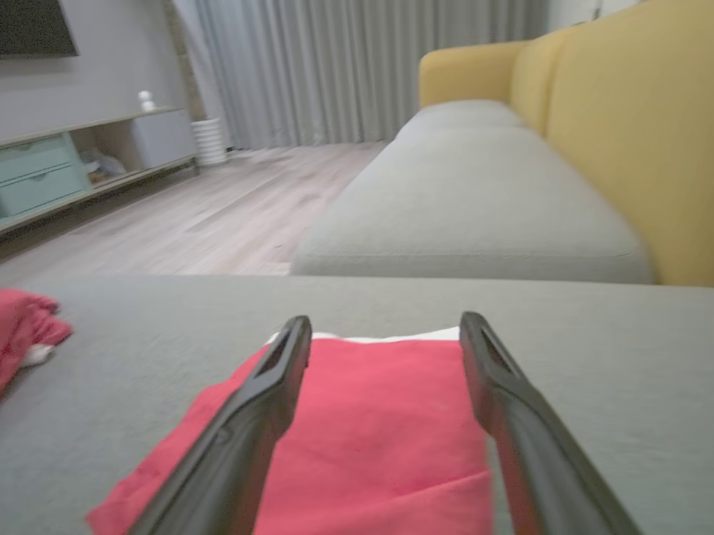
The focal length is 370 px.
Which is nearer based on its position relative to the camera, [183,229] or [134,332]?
[134,332]

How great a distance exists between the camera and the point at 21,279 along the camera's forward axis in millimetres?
1557

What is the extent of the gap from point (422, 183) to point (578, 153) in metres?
0.485

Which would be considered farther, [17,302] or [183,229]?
[183,229]

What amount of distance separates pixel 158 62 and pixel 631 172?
3.443m

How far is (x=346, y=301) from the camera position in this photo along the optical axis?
36.3 cm

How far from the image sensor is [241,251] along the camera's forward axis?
151.8 cm

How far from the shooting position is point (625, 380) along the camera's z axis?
0.226m

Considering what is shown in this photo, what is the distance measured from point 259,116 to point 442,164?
3.300 meters

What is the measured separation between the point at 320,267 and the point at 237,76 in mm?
3659

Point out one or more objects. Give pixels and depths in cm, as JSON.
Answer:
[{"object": "low cabinet", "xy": [15, 172], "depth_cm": 180.2}]

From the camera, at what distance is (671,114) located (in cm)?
50.7

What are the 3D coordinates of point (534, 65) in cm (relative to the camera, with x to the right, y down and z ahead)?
(75.7, -86.3, 157.2)

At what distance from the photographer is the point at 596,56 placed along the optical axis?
2.821 ft

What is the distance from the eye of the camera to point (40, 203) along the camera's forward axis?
1909mm

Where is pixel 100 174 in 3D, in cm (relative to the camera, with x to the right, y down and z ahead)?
(-156.7, -56.7, 235.9)

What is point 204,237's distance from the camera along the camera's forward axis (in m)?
1.719

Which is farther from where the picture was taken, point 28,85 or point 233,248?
point 28,85
